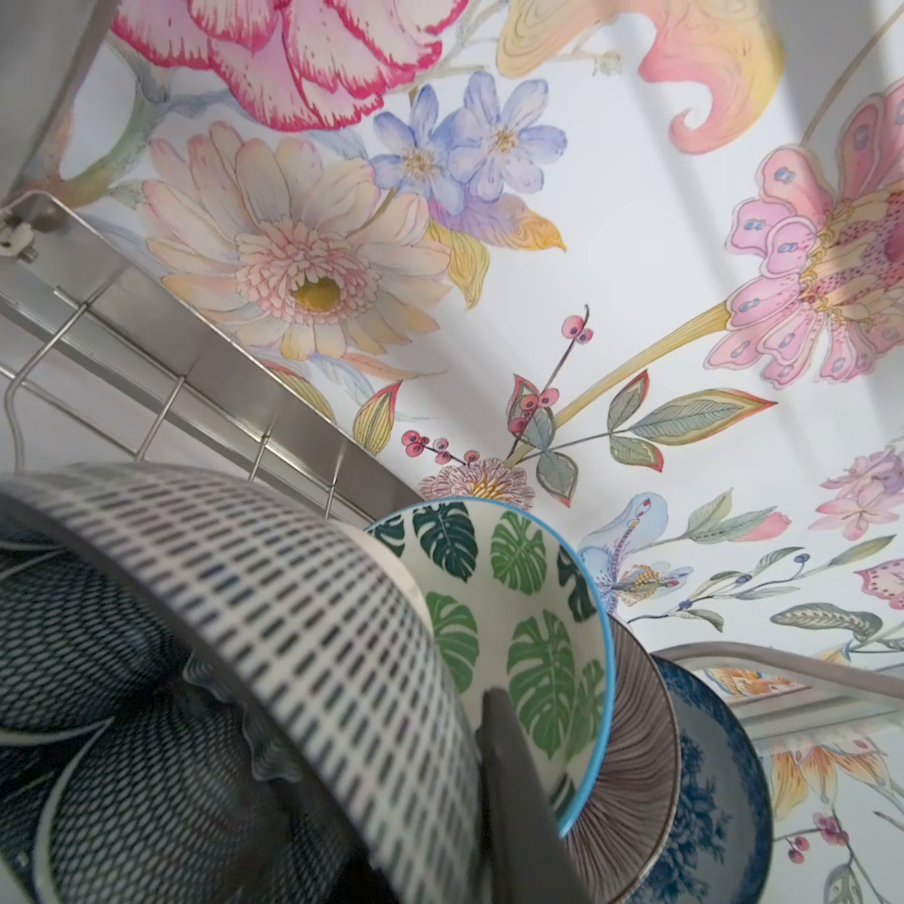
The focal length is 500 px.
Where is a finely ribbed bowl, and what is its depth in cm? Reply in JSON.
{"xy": [639, 744], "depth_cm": 18.8}
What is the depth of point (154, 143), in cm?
20.6
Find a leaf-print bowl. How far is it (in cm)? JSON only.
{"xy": [514, 611], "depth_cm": 19.5}
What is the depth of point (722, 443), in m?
0.335
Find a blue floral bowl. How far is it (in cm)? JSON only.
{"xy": [710, 799], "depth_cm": 24.7}
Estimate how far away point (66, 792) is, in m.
0.110
